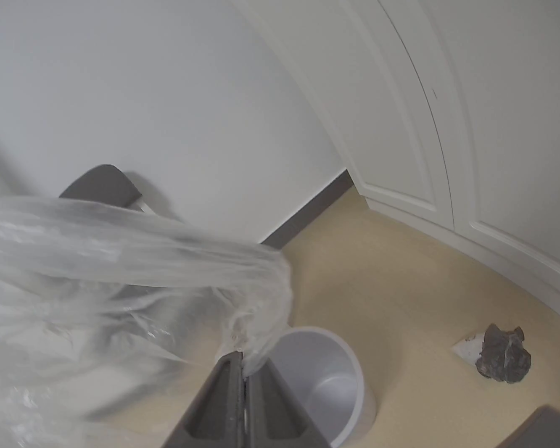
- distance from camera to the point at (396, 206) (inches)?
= 26.6
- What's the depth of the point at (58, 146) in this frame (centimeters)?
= 53.7
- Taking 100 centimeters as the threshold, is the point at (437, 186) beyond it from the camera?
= no
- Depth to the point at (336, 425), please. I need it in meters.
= 0.373
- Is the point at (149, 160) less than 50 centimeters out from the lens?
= no
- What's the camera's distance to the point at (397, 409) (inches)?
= 13.6
